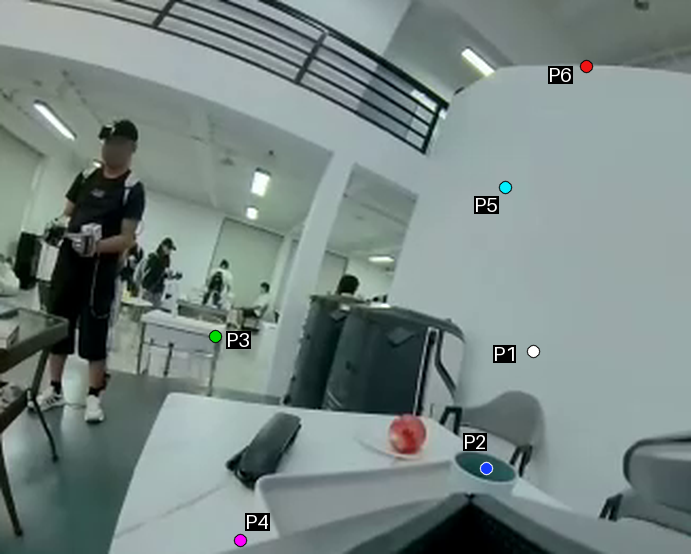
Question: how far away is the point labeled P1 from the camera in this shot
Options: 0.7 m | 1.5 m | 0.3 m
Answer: 1.5 m

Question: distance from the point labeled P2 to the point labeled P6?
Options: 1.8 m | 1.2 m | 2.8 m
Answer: 2.8 m

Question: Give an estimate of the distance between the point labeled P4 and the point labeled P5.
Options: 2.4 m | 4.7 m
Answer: 2.4 m

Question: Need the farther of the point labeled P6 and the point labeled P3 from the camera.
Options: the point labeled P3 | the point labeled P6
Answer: the point labeled P3

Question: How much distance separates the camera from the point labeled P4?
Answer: 0.3 m

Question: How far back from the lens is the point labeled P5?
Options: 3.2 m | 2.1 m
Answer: 2.1 m

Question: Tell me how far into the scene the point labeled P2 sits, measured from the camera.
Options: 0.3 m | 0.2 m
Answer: 0.3 m

